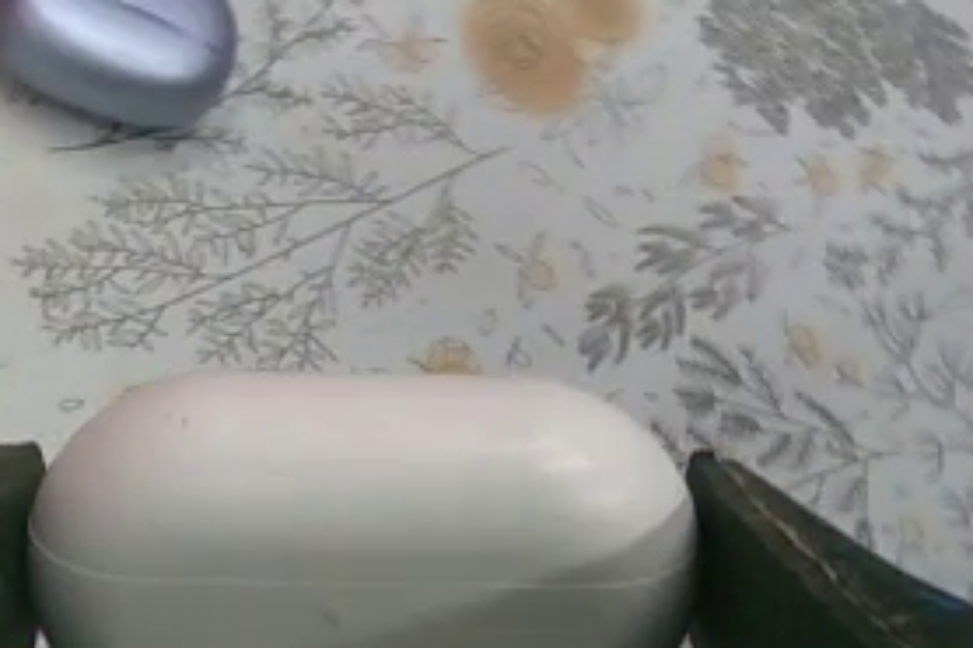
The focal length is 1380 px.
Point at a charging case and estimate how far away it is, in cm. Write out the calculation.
Pixel: (278, 555)
Opposite edges: (32, 553), (690, 564)
Apparent span = √((690 − 32)² + (564 − 553)²) = 658 px
Actual span ≈ 6.2 cm
Distance = focal length × actual span / apparent span = 1380 × 6.2 / 658 = 13.0 cm
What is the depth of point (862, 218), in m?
0.476
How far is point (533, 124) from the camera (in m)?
0.422
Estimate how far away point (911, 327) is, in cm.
46.7
